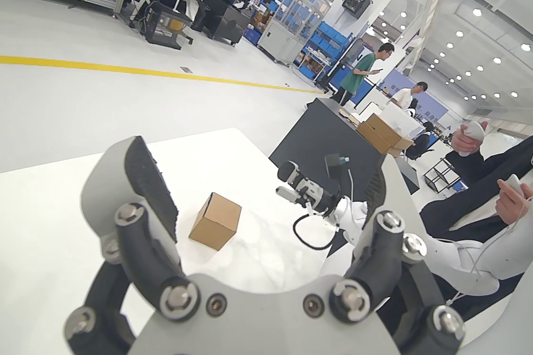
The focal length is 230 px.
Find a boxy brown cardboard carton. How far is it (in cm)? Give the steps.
Position in the image: (216, 223)
Endpoints: (207, 245), (227, 199)
Span in pixels = √((227 - 207)² + (245 - 199)²) = 50 px
True span ≈ 11.2 cm
Distance from the camera = focal length · true span / span in pixels = 230 · 11.2 / 50 = 51.5 cm
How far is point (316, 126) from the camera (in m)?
1.372
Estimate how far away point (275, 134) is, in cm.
286.7
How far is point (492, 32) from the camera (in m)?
4.759
